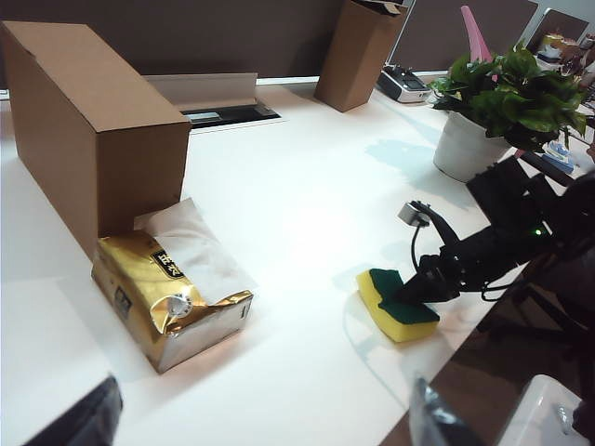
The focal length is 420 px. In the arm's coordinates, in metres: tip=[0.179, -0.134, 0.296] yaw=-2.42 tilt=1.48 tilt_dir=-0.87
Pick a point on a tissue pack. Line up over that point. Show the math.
Tissue pack: pixel (171, 296)
Going straight down, the gripper lands: below the picture
Gap right in the picture ≈ -0.065 m
Gap up in the picture ≈ 0.221 m
Picture right, in the arm's axes = (cos(yaw), sin(yaw)) = (cos(-2.42), sin(-2.42)) = (-0.751, -0.661)
Picture up, in the arm's axes = (-sin(yaw), cos(yaw)) = (0.661, -0.751)
Move = gap right * picture right + gap up * picture up = -0.065 * (-0.751, -0.661) + 0.221 * (0.661, -0.751) = (0.195, -0.123) m
New position = tip + move = (0.179, -0.134) + (0.195, -0.123) = (0.374, -0.257) m
Length of the move = sqrt(0.195^2 + (-0.123)^2) = 0.231 m
Lined up before the move (within 0.02 m)? 0.231 >= 0.02, so no
